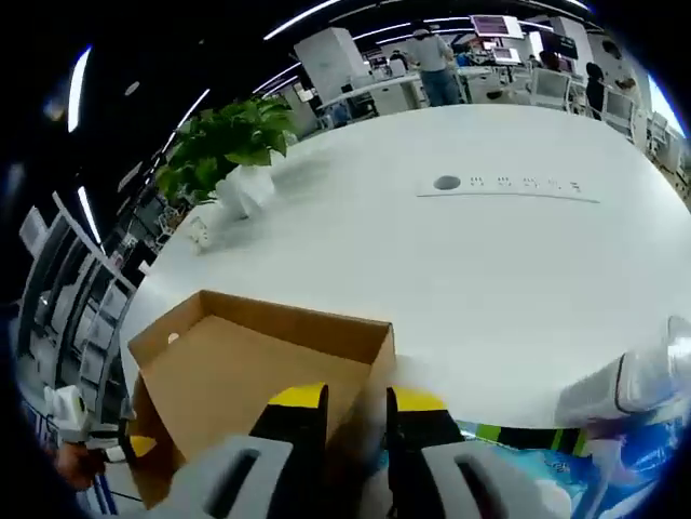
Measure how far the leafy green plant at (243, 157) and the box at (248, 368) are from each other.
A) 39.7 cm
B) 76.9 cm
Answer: A
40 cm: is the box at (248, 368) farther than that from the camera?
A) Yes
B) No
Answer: B
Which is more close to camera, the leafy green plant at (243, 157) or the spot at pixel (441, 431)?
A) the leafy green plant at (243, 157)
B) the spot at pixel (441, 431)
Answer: B
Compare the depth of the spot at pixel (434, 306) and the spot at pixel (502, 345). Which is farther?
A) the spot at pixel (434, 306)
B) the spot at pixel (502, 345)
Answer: A
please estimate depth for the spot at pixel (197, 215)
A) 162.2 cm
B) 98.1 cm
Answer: B
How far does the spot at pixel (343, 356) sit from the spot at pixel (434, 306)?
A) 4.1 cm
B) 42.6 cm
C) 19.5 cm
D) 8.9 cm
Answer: D
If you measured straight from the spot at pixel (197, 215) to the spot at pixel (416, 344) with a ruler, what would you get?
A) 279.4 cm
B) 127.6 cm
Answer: B
